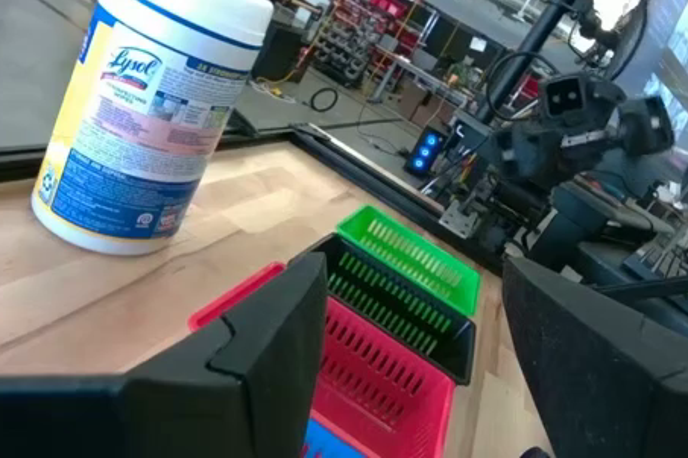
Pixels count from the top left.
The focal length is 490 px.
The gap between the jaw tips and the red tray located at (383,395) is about 9.6 in.
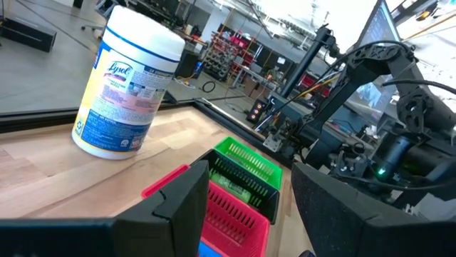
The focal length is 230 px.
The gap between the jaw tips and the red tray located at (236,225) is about 9.6 in.
